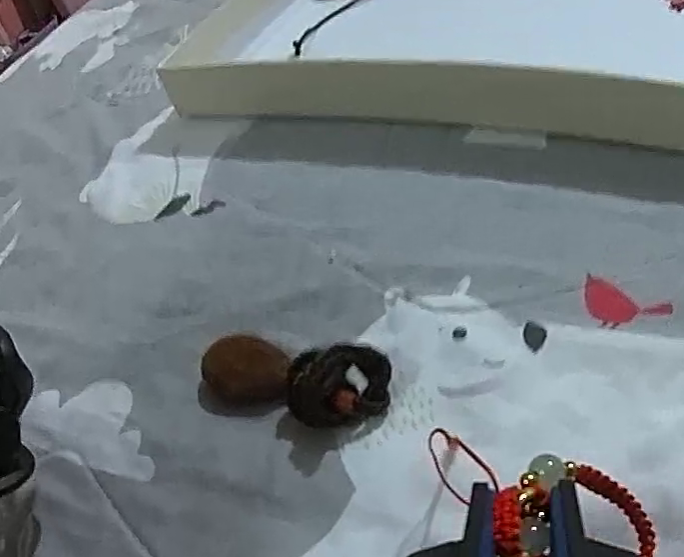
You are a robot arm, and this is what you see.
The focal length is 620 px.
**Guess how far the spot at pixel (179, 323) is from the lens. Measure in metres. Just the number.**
0.232

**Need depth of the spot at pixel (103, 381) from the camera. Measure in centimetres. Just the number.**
22.7

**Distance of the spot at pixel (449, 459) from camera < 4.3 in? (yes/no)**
No.

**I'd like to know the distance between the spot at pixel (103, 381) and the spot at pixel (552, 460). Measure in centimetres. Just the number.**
17.6

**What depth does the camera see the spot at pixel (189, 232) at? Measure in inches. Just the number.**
10.4

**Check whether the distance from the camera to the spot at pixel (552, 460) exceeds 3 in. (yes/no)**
Yes.

